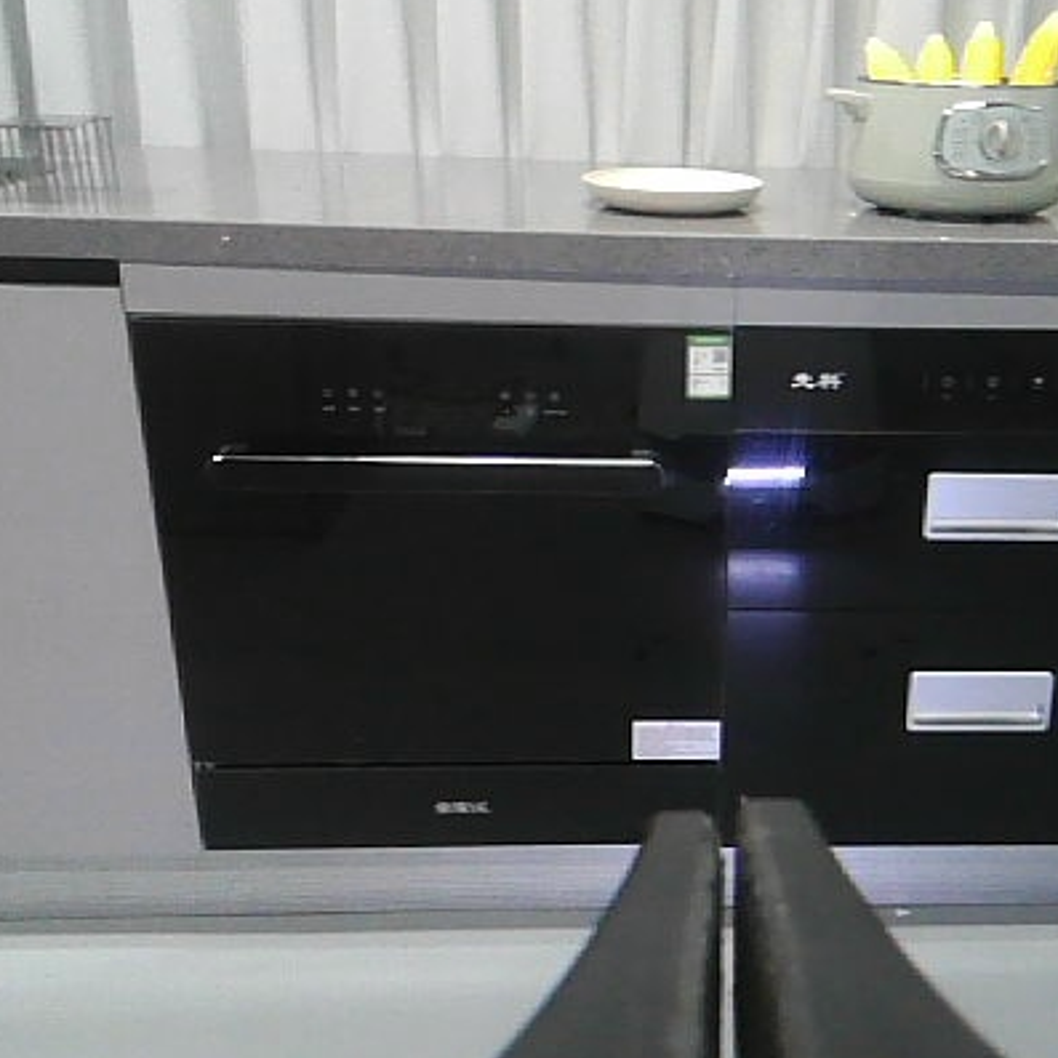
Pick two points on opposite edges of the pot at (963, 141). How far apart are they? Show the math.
True span ≈ 12.5 cm
Opposite edges: (963, 214), (964, 87)
Span in pixels = √((964 − 963)² + (214 − 87)²) = 127 px
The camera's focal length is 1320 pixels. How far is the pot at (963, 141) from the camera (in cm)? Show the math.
Depth = focal length × true span / span in pixels = 1320 × 12.5 / 127 = 129.9 cm
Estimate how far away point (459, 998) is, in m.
1.462
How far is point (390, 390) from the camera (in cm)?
132.6
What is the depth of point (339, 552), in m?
1.382
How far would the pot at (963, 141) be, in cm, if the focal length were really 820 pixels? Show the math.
Depth = focal length × true span / span in pixels = 820 × 12.5 / 127 = 80.7 cm
